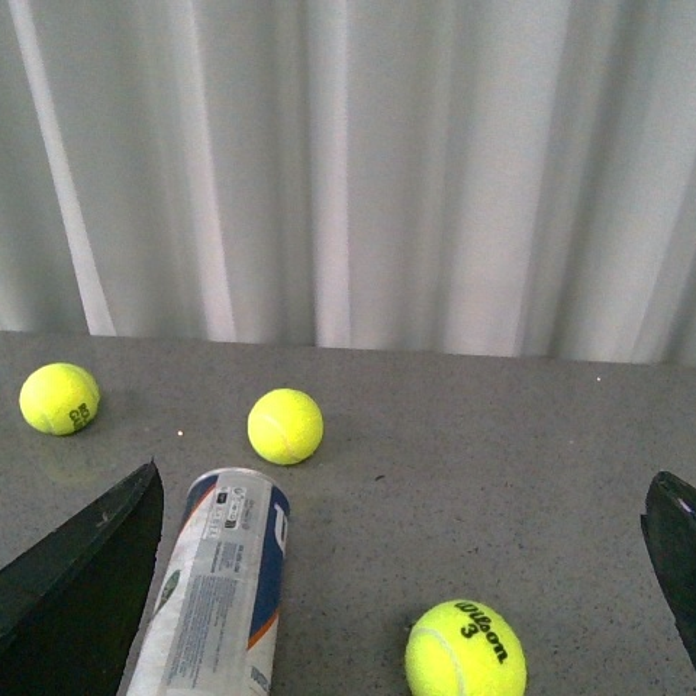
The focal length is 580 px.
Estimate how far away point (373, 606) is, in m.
0.40
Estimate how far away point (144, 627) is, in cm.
38.8
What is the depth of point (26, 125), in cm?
62.4
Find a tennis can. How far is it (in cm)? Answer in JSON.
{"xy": [221, 595], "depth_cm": 33.3}
